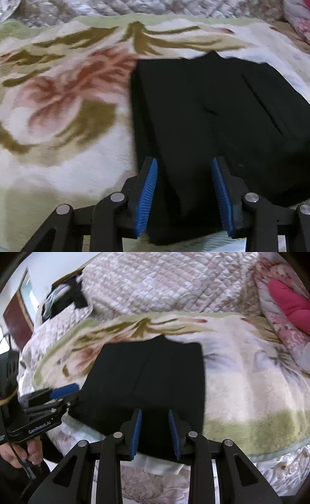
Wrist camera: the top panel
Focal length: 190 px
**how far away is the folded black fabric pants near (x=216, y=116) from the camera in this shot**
15.7 centimeters

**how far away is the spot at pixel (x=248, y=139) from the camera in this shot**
14.3 centimeters

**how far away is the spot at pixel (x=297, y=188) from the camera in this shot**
11.6 centimeters

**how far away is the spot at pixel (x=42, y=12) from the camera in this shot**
38.6 centimeters

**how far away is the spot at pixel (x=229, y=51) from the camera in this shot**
29.8 centimeters

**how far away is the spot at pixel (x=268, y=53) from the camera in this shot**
30.1 centimeters

